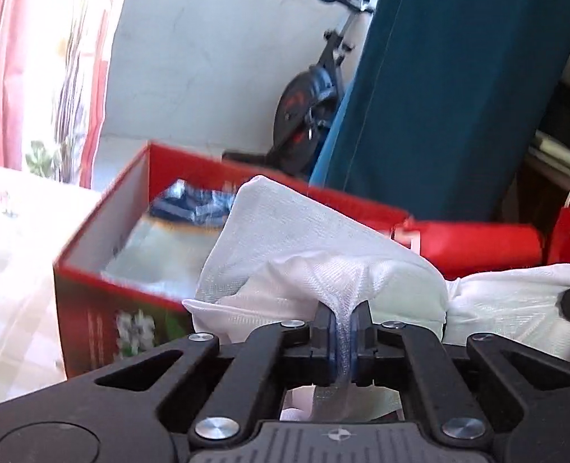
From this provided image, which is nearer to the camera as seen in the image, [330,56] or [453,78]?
[453,78]

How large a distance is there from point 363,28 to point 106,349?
1.69m

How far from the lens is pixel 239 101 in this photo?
2.02 metres

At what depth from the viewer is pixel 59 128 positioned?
765 millimetres

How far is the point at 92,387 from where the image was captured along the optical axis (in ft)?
0.23

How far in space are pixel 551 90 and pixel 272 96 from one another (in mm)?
1719

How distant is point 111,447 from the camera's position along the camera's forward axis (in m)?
0.06

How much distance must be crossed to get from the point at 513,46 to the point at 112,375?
56.2cm

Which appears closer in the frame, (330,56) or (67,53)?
(67,53)

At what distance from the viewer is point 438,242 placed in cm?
35.0

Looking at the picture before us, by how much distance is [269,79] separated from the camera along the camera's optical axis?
6.584 feet

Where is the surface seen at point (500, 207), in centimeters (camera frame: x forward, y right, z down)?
(59.5, 33.6, -3.4)

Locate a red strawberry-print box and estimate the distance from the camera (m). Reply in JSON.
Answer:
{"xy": [95, 297], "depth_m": 0.244}

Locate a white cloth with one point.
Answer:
[326,253]

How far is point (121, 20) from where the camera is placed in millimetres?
1622

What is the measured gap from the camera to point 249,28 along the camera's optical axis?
6.020 feet

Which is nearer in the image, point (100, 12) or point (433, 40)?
point (433, 40)

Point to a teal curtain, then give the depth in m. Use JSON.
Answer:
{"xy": [488, 22], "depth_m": 0.438}

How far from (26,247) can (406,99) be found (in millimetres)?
499

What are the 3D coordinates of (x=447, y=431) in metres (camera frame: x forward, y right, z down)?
(0.057, 0.025, 0.032)
